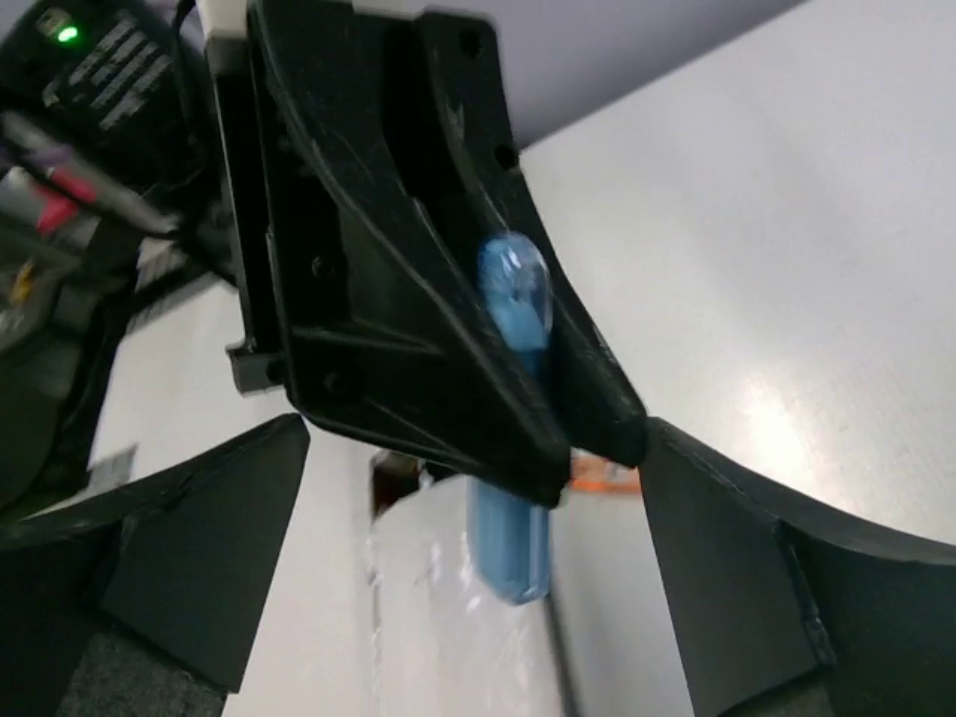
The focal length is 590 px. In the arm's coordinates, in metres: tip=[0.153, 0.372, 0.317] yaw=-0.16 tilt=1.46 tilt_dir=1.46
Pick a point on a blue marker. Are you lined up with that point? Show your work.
Blue marker: pixel (510, 529)
Spot straight below the gripper: (468, 429)
Offset right in the picture: about 0.007 m
Offset up in the picture: about -0.023 m
Picture right, in the arm's axes = (cos(yaw), sin(yaw)) = (cos(-0.16), sin(-0.16)) = (0.987, -0.159)
Picture up, in the arm's axes = (-sin(yaw), cos(yaw)) = (0.159, 0.987)
Move = offset right * picture right + offset up * picture up = 0.007 * (0.987, -0.159) + (-0.023) * (0.159, 0.987) = (0.003, -0.024) m
Target = tip + move = (0.153, 0.372) + (0.003, -0.024) = (0.156, 0.348) m
Distance to move = sqrt(0.003^2 + (-0.024)^2) = 0.024 m
Lined up (within 0.02 m)? 0.024 >= 0.02, so no
